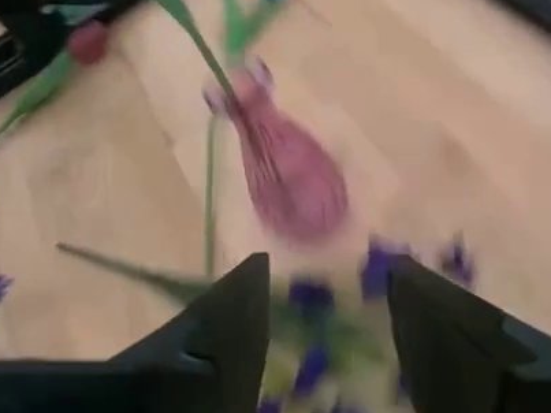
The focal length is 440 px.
Tell me the distance from the viewpoint to pixel column 212, row 43. In m, please.
0.449
is pixel column 505, row 151 nearer to camera compared to pixel column 58, row 156
(Y/N)
Y.
How far does the camera sit from pixel column 63, row 7? In m, please.
0.501
